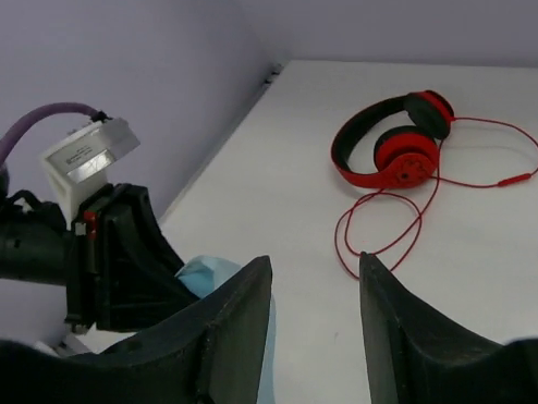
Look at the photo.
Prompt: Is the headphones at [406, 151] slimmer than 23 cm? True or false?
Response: True.

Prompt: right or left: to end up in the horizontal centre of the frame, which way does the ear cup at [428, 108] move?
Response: Left.

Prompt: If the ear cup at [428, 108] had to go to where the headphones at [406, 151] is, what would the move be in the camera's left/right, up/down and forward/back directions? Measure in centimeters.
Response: Left 3.8 cm, down 6.7 cm and back 3.6 cm.

